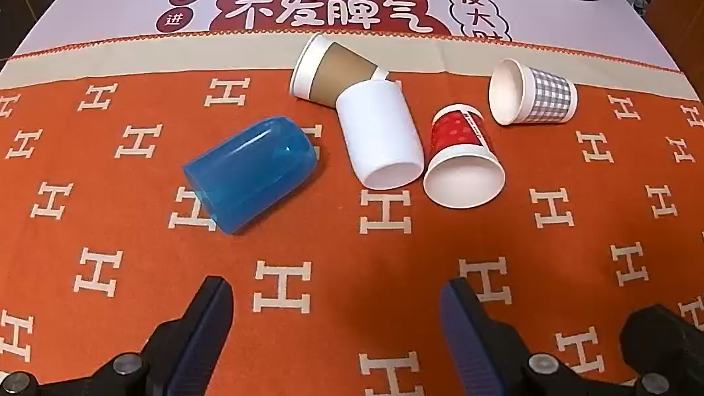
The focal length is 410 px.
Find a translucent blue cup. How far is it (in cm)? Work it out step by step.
Pixel: (261, 164)
Opposite edges: (202, 203), (308, 137)
Size in the image = √((308 - 202)² + (203 - 137)²) = 125 px
Physical size ≈ 10.7 cm
Distance = focal length · physical size / size in the image = 410 · 10.7 / 125 = 35.1 cm
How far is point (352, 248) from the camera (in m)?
0.353
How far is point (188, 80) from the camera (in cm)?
45.9
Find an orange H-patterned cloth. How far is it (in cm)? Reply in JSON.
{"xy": [70, 236], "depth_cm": 34.1}
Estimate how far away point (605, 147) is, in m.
0.427
